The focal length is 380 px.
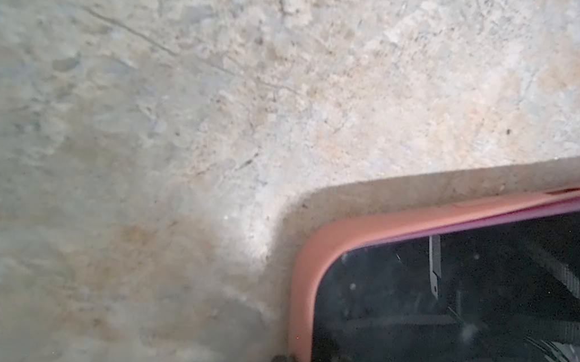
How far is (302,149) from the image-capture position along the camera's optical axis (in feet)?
0.297

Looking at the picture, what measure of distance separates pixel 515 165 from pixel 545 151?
15 millimetres

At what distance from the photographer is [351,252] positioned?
88 mm

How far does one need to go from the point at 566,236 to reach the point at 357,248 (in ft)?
0.254

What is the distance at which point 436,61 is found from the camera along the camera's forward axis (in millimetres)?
100

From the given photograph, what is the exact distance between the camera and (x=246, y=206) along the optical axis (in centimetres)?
8.8

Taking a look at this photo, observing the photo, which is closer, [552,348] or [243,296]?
[243,296]

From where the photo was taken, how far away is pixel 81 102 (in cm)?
7.0

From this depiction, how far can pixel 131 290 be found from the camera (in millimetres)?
83

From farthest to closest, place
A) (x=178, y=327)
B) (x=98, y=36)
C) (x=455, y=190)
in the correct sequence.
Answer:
(x=455, y=190)
(x=178, y=327)
(x=98, y=36)

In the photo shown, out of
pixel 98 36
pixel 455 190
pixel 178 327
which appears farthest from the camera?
pixel 455 190

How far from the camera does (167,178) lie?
0.080 m

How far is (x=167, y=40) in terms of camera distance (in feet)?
0.240

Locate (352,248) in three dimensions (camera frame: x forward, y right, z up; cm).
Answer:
(8.8, 1.5, -1.4)

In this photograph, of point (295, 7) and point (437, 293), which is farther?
point (437, 293)

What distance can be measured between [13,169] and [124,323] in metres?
0.037

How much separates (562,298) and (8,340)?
0.153 meters

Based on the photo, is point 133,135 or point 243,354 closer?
point 133,135

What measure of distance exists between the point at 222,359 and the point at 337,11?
0.271 feet

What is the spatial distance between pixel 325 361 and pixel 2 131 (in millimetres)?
81

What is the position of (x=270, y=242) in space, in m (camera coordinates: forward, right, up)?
(0.093, -0.005, -0.014)

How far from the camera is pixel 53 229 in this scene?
7.4 cm

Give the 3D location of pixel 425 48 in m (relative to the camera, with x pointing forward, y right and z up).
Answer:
(0.098, 0.036, 0.033)
